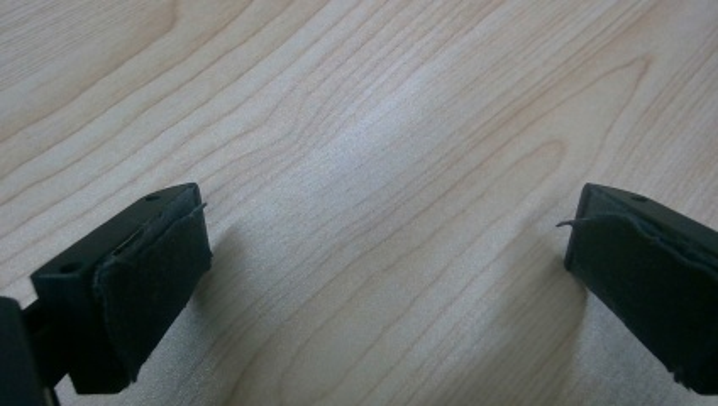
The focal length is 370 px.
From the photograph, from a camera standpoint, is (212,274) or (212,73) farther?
(212,73)

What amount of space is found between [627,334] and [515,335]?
2.8cm

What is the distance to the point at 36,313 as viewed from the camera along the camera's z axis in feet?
0.178

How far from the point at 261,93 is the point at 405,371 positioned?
9.0 cm

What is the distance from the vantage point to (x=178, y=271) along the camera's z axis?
0.074 meters

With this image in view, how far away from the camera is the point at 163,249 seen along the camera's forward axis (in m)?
0.069

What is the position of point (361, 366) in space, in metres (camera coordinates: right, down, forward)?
(0.001, 0.038, 0.086)

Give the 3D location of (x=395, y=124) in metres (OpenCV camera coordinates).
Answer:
(0.012, -0.024, 0.112)

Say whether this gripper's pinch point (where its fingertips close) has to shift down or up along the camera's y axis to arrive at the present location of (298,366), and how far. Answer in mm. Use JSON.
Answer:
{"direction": "down", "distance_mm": 32}

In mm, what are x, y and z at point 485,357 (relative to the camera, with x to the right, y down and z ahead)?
(30, 37, 87)

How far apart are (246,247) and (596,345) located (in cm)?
9.1

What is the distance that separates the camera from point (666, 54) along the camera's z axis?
12.4cm

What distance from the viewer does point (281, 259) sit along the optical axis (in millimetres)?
95

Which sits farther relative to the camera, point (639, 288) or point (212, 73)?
point (212, 73)

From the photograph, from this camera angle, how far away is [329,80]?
4.64 inches

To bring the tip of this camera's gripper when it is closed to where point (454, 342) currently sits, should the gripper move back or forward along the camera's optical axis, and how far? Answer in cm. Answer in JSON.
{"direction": "back", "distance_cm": 2.4}

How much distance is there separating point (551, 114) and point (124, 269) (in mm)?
119

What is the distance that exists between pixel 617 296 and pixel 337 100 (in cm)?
8.8

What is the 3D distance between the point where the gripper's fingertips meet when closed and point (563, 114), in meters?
0.064

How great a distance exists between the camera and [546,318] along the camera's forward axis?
3.57 inches

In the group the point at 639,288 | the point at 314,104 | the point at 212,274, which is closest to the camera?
the point at 639,288

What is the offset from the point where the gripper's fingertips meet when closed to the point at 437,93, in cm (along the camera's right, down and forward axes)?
(1.5, -4.1, 0.4)

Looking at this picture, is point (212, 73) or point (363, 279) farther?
point (212, 73)

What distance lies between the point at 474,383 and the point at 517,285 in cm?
2.6

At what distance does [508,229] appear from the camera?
100 millimetres

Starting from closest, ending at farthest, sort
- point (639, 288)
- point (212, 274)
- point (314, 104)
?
point (639, 288), point (212, 274), point (314, 104)

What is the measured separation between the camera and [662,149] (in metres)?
0.110
